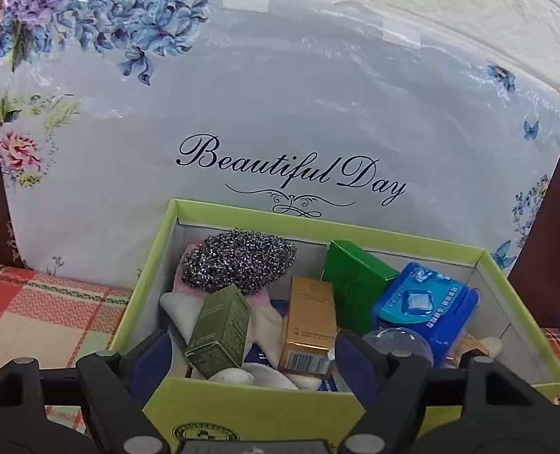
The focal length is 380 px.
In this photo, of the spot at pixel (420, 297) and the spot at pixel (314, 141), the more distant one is the spot at pixel (314, 141).
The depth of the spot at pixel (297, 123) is 25.5 centimeters.
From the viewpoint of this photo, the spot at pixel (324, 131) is 25.9 centimeters away.
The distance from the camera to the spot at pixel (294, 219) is 28.8 centimeters.
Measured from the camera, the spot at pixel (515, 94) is 24.7 centimeters away.
